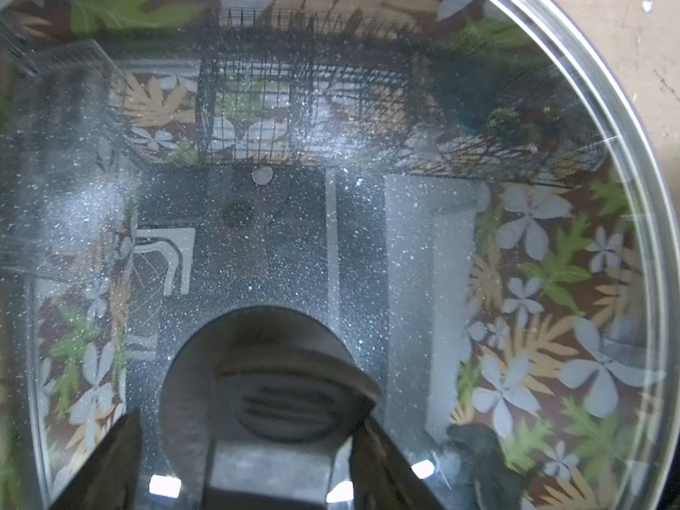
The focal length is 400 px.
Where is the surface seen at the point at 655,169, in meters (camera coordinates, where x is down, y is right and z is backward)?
(-0.029, 0.103, -0.161)

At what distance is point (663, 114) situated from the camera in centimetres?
27.4

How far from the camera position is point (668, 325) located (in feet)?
0.58

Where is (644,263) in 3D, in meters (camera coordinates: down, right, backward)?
(0.001, 0.107, -0.176)

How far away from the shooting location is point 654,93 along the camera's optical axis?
270 mm

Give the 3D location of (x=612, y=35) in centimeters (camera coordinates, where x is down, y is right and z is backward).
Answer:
(-11.9, 15.0, -25.8)

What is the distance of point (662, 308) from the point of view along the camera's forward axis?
0.18 metres

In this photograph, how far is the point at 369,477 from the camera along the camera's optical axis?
0.09 m

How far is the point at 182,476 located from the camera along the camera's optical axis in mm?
97

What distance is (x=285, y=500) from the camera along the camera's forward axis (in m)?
0.09

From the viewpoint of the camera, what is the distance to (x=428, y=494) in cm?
7.7

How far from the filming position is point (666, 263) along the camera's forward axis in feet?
0.56
